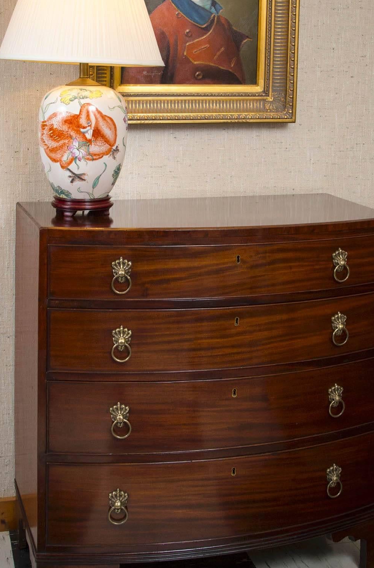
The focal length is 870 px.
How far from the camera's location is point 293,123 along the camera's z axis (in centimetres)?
271

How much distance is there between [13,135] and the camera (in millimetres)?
2492

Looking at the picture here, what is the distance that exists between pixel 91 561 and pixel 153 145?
1184 mm

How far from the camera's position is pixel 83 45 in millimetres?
2012

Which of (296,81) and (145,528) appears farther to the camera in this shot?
(296,81)

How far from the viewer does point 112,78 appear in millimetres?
2481

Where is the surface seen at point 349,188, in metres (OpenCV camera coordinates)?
(0.53, -0.31, 2.82)

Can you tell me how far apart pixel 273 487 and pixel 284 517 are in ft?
0.32

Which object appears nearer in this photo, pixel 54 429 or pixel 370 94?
pixel 54 429

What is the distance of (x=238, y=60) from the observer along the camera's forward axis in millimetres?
2591

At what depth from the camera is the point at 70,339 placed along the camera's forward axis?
213 centimetres

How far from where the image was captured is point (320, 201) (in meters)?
2.62

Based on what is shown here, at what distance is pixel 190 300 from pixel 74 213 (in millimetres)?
375

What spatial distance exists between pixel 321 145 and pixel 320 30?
36 cm

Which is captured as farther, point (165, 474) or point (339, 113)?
point (339, 113)

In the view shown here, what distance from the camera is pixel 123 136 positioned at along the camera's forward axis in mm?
2178

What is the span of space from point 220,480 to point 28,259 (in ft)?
2.47

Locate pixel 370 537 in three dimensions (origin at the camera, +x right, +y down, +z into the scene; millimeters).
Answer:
(525, 723, 2523)

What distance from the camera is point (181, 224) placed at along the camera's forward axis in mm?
2152

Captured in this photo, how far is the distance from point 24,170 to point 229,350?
0.82 meters

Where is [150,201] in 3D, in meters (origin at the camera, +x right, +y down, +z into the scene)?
(-0.10, -0.24, 2.52)
